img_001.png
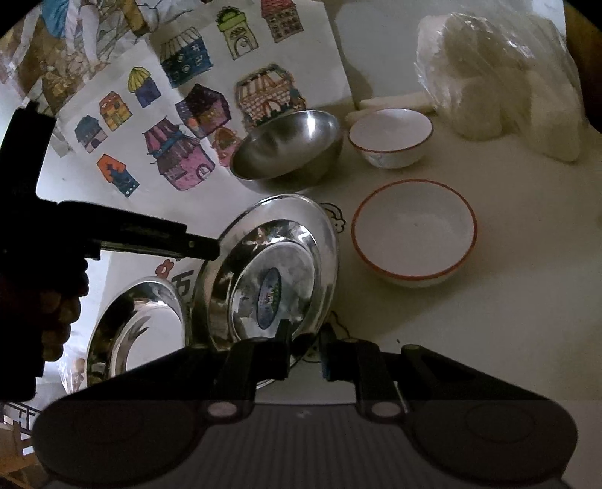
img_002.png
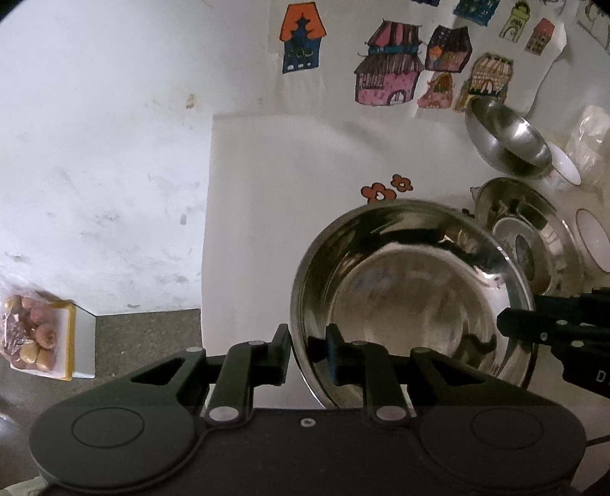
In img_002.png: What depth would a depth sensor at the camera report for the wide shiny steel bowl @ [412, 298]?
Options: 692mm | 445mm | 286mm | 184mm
184mm
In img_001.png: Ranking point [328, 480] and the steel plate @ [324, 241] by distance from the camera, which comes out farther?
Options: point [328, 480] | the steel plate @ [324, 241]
the steel plate @ [324, 241]
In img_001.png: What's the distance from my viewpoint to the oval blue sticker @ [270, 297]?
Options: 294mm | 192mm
192mm
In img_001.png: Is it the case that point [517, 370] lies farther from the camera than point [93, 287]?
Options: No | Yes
No
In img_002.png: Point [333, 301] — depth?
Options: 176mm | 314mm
176mm
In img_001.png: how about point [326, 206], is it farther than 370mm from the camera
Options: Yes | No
No
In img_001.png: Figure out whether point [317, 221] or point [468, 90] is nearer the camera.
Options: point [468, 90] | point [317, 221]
point [317, 221]
